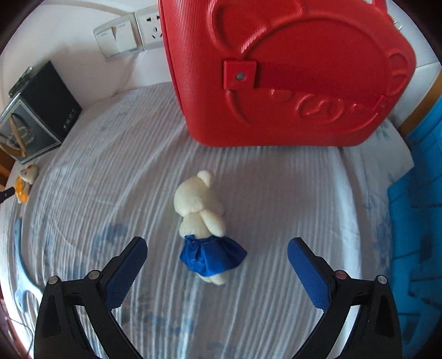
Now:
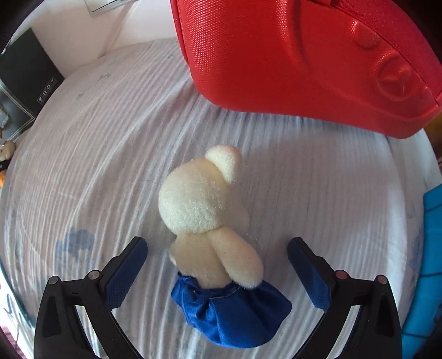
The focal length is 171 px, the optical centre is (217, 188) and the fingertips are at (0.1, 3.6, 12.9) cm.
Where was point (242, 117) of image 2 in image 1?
[221, 151]
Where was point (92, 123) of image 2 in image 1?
[120, 150]
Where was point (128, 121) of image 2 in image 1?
[148, 152]
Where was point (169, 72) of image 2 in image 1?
[172, 116]
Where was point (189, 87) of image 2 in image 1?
[186, 128]
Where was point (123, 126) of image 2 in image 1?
[146, 155]
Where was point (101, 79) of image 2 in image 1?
[119, 116]
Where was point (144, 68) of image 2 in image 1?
[154, 110]
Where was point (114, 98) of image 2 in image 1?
[135, 133]
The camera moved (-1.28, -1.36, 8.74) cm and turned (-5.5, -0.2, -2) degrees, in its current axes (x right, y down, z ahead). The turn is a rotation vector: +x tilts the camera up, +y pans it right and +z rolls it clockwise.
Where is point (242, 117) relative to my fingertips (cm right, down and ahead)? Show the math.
Same point in image 1: (221, 151)
Lens distortion: small
Without the rotation = (221, 151) rotated by (5.5, 0.2, 2) degrees = (223, 134)
Disparity in x = 223 - 242 = -19 px
Pixels from centre = 223 - 217 = 6 px
Depth = (focal length * move right - pixels from centre * move ahead) / disparity = (171 * (-1.28) - 6 * 8.74) / (-19) = (-218.88 - 52.44) / (-19) = -271.32 / (-19) = 14.3 cm
Right of the camera ~ 2.3 cm
Down from the camera ~ -6.3 cm
Offset = (right, down, depth) - fingertips = (2.3, -6.3, 14.3) - (0.1, 3.6, 12.9) = (2.2, -9.9, 1.4) cm
Would closing now pinch that exact spot? no
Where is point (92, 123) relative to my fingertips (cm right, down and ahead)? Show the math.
Same point in image 1: (120, 150)
Lens distortion: too large to triangulate
Depth by eye ~ 14.0 cm
Right of the camera ~ -13.7 cm
Down from the camera ~ -7.1 cm
Offset = (right, down, depth) - fingertips = (-13.7, -7.1, 14.0) - (0.1, 3.6, 12.9) = (-13.8, -10.7, 1.1) cm
Would closing now pinch that exact spot? no
